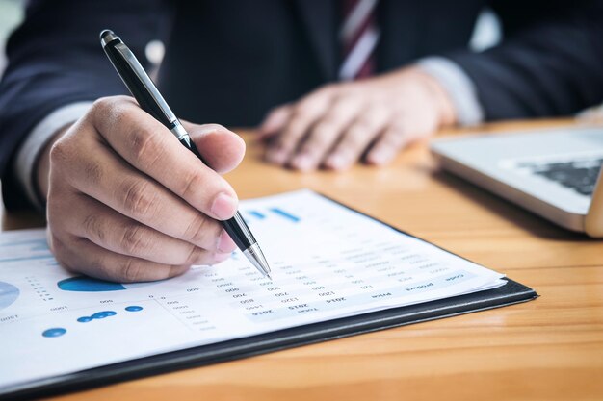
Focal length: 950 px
The actual length of the pen at (x=175, y=128) is close to 13.2 cm.
